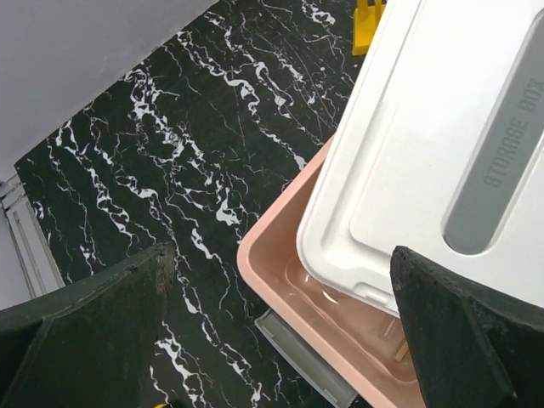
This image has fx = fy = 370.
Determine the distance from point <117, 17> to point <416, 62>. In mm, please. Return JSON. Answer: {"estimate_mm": 531}
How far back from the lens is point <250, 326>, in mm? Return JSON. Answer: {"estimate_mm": 456}
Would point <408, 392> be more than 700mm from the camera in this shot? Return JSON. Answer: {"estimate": false}
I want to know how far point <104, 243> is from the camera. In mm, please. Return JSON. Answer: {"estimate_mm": 556}
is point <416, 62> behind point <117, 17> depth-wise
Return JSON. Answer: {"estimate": false}
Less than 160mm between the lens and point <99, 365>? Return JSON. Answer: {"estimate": true}
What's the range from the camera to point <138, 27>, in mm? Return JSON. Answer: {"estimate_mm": 621}
